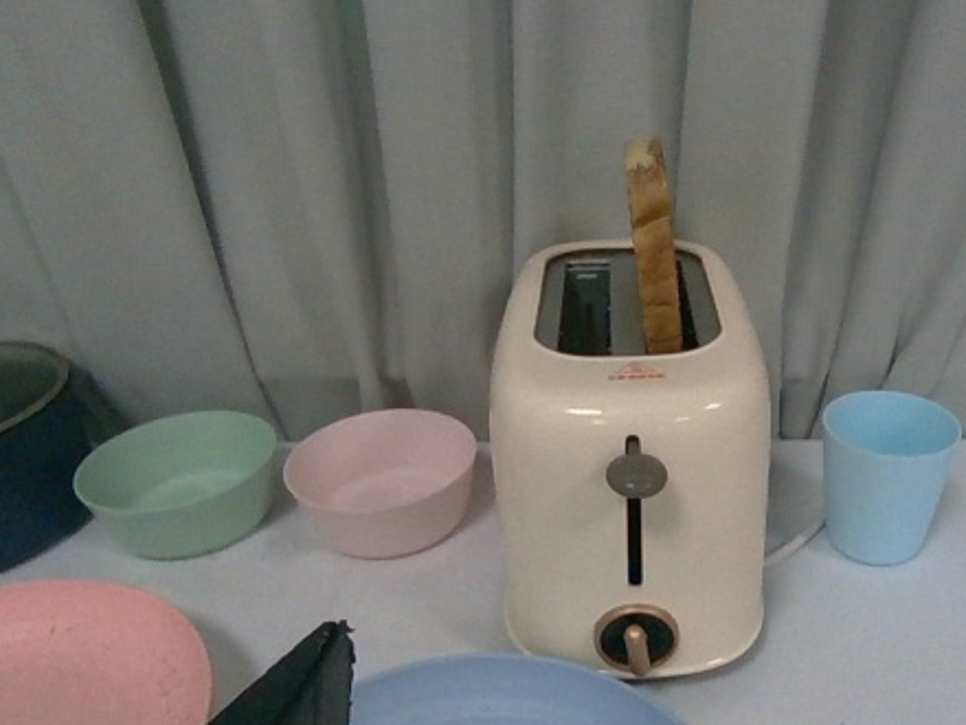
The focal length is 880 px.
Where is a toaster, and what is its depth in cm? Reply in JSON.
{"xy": [628, 451], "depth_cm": 36.1}
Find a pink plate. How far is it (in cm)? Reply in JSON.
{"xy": [47, 693], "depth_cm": 43.8}
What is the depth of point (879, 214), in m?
0.531
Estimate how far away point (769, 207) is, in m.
0.517
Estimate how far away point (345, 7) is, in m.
0.492
